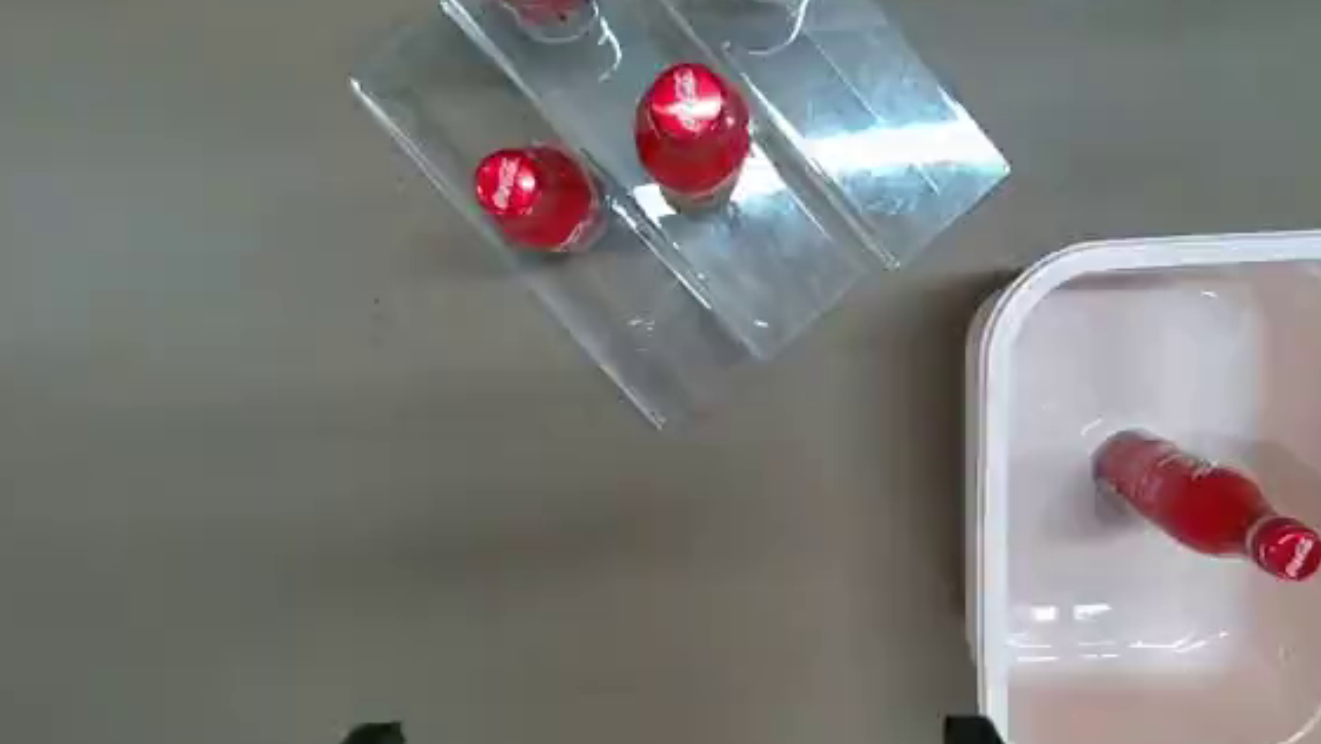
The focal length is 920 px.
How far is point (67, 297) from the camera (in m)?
0.596
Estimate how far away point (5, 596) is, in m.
0.629
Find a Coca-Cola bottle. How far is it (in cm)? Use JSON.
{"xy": [1209, 507], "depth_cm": 49.2}
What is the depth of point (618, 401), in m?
0.611
